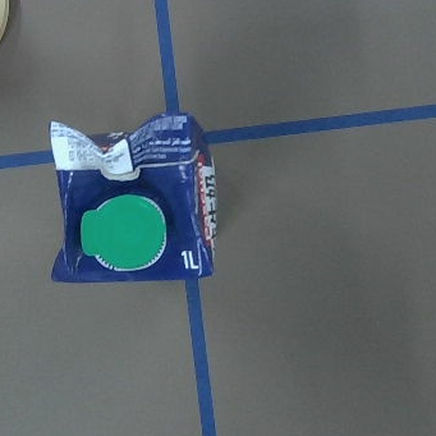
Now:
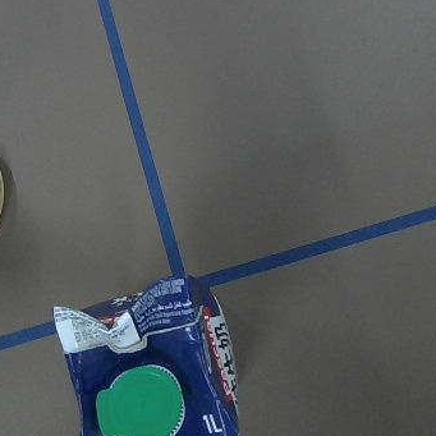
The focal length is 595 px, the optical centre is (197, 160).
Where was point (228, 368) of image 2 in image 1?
[211, 217]
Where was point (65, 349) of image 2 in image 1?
[58, 166]
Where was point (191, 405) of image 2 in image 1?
[172, 241]
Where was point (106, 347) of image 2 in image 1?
[99, 171]
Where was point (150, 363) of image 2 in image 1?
[139, 194]
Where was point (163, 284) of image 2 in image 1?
[164, 119]
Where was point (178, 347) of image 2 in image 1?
[169, 183]
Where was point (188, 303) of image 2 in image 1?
[187, 141]
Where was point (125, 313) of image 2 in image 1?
[123, 141]
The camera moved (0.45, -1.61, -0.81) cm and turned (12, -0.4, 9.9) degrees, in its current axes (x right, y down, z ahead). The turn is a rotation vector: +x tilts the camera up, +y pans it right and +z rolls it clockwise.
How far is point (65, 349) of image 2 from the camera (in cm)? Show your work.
Same point in image 1: (58, 166)
Lens distortion: small
Corrected for the turn = (58, 166) rotated by (-12, 0.4, -9.9) degrees = (73, 316)
Parallax in y = 316 - 349 = -33 px
Pixels from centre = 316 - 160 = 156 px
Depth = (focal length * move down - pixels from centre * move ahead) / parallax = (595 * (-1.61) - 156 * (-0.81)) / (-33) = (-957.95 - (-126.36)) / (-33) = -831.59 / (-33) = 25.2 cm
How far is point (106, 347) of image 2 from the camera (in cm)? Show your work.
Same point in image 1: (99, 171)
Lens distortion: small
Corrected for the turn = (99, 171) rotated by (-12, 0.4, -9.9) degrees = (115, 314)
Parallax in y = 314 - 347 = -33 px
Pixels from centre = 314 - 160 = 154 px
Depth = (focal length * move down - pixels from centre * move ahead) / parallax = (595 * (-1.61) - 154 * (-0.81)) / (-33) = (-957.95 - (-124.74)) / (-33) = -833.21 / (-33) = 25.2 cm
